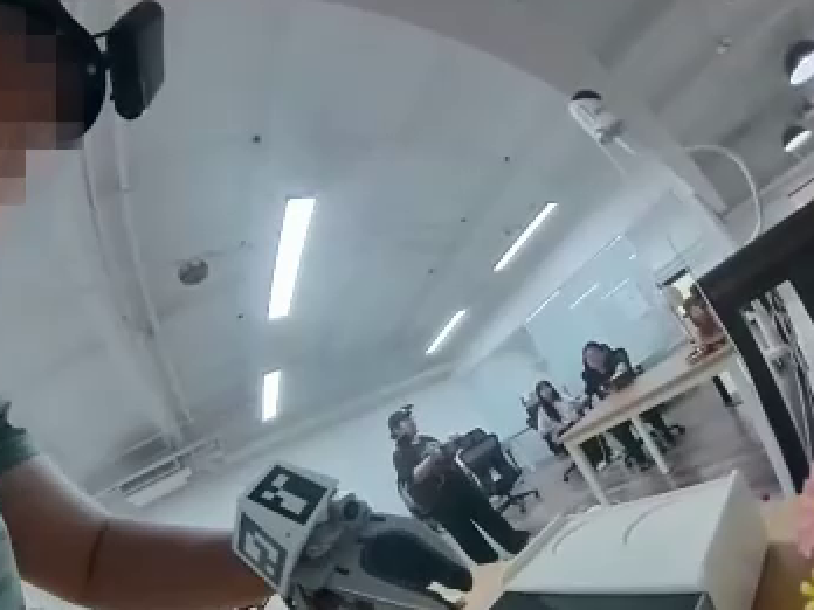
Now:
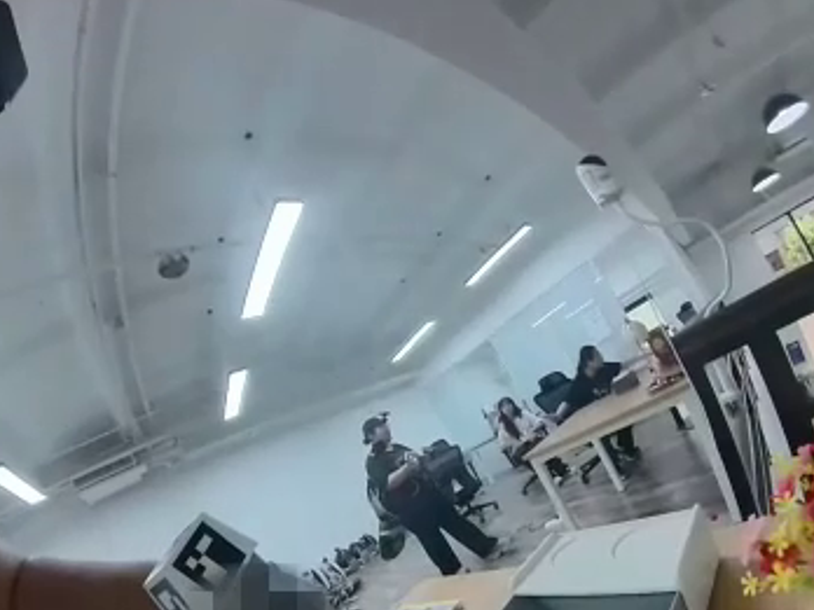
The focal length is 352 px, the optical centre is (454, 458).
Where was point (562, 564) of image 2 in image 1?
[565, 553]
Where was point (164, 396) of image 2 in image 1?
[203, 401]
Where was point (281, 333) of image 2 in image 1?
[311, 331]
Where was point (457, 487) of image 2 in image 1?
[495, 476]
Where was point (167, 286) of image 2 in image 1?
[191, 293]
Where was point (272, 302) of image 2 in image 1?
[297, 301]
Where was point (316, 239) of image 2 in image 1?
[336, 235]
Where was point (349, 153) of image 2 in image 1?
[360, 145]
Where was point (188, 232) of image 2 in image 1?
[208, 238]
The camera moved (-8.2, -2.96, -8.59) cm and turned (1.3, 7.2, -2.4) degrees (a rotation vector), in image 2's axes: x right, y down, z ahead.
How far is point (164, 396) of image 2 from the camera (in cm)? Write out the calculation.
In image 1: (203, 401)
Lens distortion: too large to triangulate
Estimated depth: about 412.2 cm
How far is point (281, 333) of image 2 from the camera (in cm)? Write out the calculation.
In image 1: (311, 331)
Lens distortion: too large to triangulate
Estimated depth: about 460.0 cm
